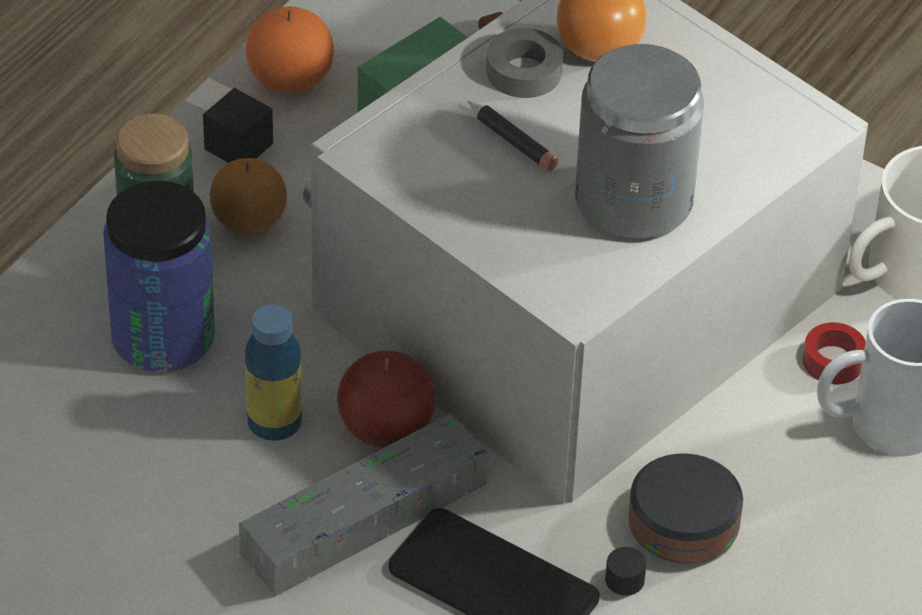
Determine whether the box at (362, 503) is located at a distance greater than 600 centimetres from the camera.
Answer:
Nope.
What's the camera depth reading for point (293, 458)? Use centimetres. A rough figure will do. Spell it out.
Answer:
Two hundred sixty-three centimetres.
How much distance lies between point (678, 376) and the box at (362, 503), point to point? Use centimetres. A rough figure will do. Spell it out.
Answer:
Twenty-seven centimetres.
